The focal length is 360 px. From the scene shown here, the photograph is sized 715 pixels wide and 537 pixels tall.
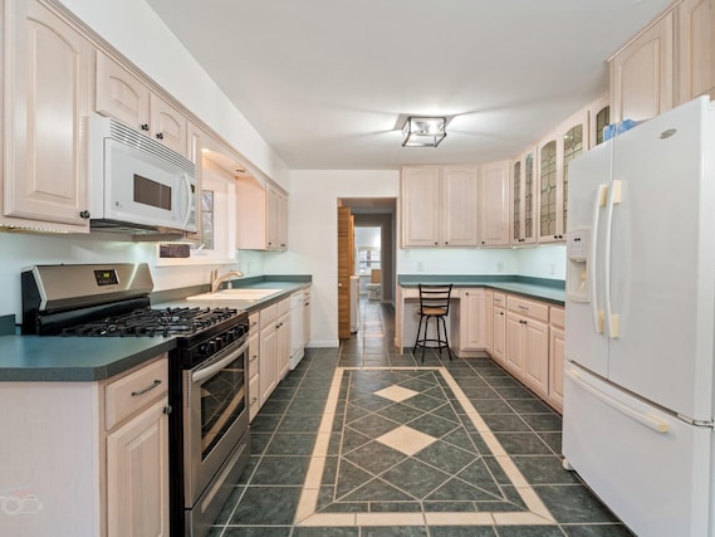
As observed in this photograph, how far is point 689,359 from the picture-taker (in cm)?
120

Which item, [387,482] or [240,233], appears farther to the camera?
[240,233]

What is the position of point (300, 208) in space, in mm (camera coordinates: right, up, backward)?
(-755, 815, -4860)

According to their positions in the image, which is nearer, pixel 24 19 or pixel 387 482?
pixel 24 19

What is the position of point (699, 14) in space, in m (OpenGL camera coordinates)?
(1.53, 1.13, -1.54)

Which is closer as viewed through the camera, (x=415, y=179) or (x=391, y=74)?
(x=391, y=74)

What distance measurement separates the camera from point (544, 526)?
1.58 metres

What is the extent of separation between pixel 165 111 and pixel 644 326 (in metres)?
2.46

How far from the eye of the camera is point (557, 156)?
3.24m

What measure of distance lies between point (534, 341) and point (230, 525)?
2.53 m

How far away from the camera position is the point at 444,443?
2.31 meters

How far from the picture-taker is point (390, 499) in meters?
1.78

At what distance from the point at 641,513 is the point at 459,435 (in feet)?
3.68

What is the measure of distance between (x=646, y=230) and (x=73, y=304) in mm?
2419

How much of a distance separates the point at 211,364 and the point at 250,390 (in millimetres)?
971

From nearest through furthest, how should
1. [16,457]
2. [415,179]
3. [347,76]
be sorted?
1. [16,457]
2. [347,76]
3. [415,179]

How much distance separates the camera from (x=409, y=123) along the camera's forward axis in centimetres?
308

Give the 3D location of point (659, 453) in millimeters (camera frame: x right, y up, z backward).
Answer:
(1140, -697, -1310)

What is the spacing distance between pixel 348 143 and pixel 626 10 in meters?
2.47

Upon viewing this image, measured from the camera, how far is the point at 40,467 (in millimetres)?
1048

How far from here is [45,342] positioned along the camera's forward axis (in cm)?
133

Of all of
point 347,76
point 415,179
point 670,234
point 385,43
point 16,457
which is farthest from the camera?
point 415,179

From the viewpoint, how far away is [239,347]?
6.40ft
